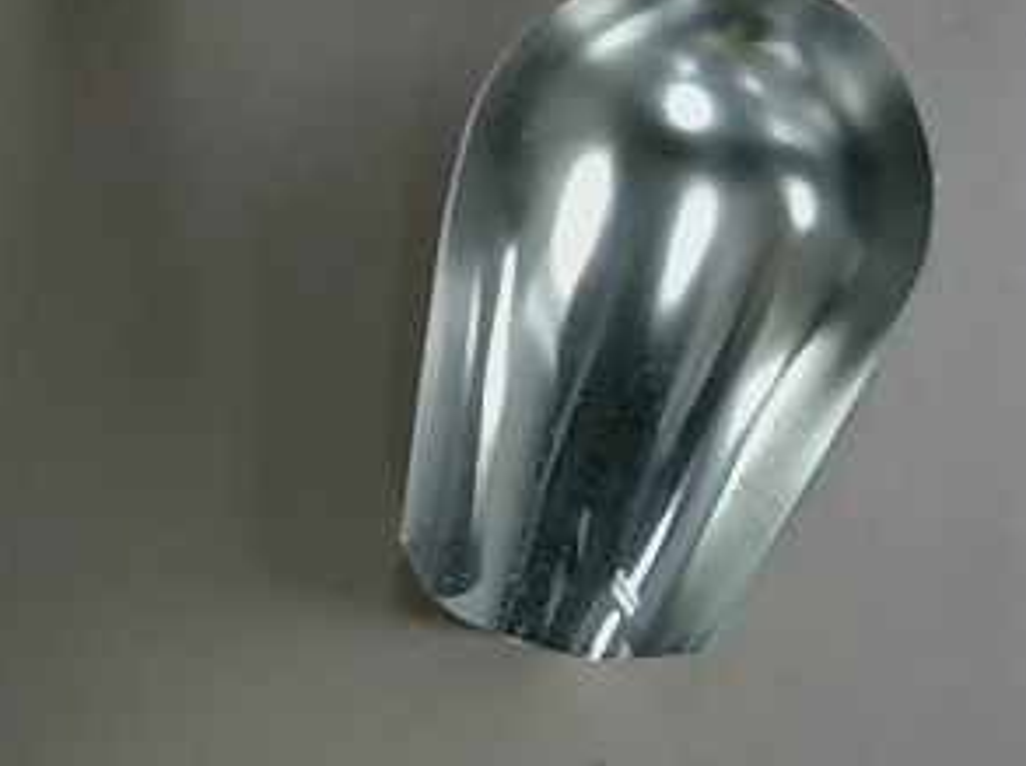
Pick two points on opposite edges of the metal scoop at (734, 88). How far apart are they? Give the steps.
Physical size ~ 8.4 cm
Edges: (522, 36), (927, 137)
Size in the image = sqrt((927 - 522)**2 + (137 - 36)**2) = 417 px
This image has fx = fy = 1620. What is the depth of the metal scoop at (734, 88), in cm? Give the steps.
Depth = focal length * physical size / size in the image = 1620 * 8.4 / 417 = 32.6 cm
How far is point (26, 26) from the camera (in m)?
0.352
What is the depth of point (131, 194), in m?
0.351
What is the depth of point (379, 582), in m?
0.349
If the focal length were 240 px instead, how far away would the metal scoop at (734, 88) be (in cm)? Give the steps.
Depth = focal length * physical size / size in the image = 240 * 8.4 / 417 = 4.8 cm
